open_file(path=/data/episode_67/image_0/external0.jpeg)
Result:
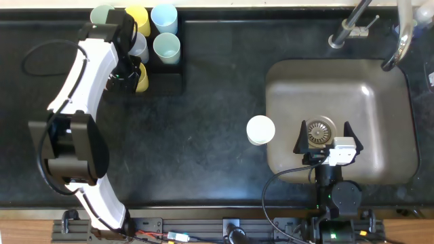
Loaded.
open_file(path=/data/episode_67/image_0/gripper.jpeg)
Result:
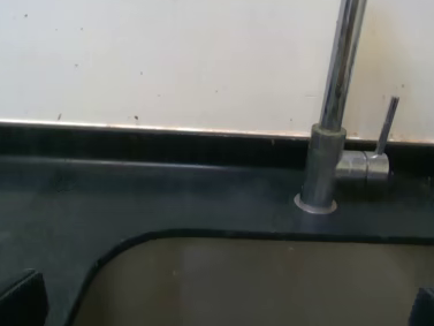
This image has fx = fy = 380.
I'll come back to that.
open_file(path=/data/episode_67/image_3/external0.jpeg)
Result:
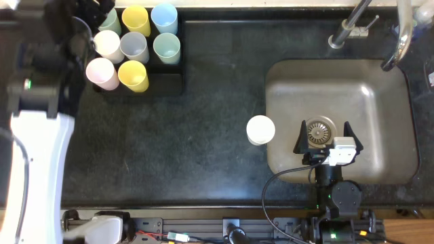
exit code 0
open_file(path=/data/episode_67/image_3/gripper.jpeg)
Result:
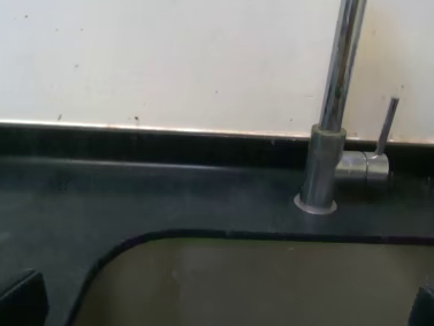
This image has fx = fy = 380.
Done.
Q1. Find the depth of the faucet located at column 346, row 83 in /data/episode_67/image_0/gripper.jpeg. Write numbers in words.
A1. thirty-seven centimetres

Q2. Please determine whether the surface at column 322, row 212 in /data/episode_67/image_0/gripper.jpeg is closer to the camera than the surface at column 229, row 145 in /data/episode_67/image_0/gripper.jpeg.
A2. yes

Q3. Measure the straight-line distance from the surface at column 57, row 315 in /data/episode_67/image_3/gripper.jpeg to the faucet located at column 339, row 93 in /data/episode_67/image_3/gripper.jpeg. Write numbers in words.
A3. thirty-two centimetres

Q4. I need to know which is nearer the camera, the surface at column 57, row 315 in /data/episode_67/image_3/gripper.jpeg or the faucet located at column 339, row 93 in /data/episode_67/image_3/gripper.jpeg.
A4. the surface at column 57, row 315 in /data/episode_67/image_3/gripper.jpeg

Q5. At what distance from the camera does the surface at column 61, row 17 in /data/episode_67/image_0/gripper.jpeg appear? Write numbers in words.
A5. forty-six centimetres

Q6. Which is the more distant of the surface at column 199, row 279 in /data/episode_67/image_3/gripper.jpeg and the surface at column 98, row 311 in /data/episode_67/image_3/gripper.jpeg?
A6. the surface at column 199, row 279 in /data/episode_67/image_3/gripper.jpeg

